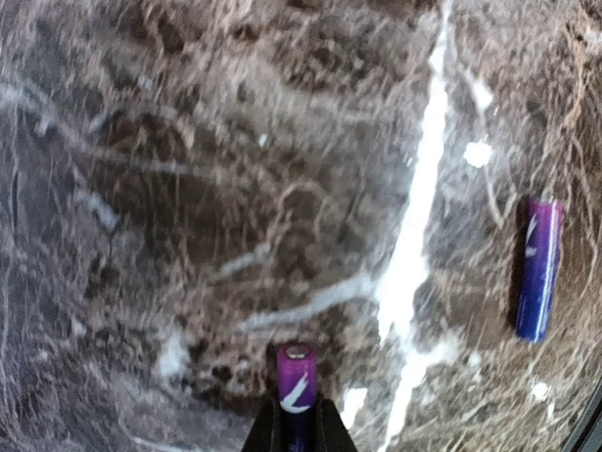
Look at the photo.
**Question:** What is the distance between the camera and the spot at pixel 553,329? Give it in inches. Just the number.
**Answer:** 3.8

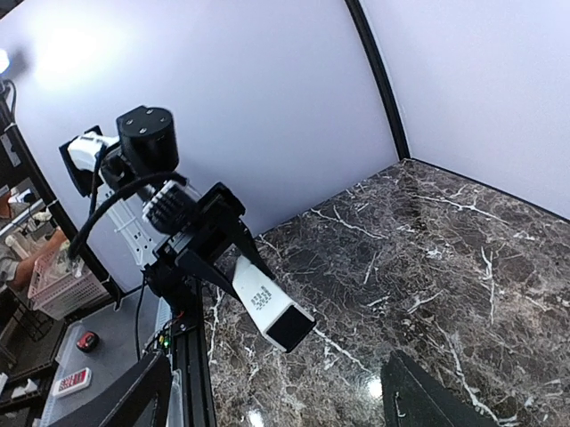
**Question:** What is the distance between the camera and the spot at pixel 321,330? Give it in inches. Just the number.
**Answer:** 18.8

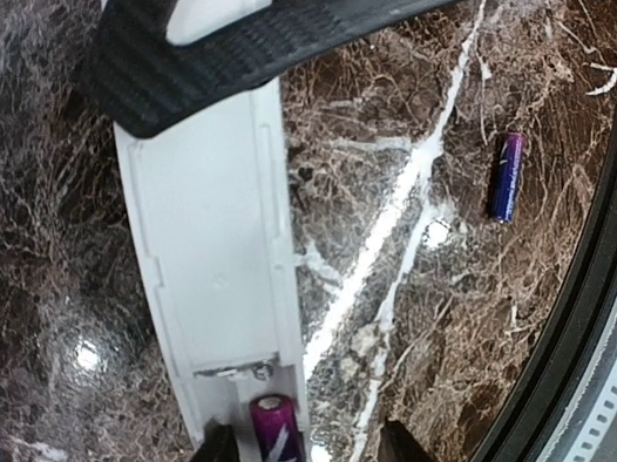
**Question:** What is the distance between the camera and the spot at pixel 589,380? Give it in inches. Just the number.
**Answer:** 8.0

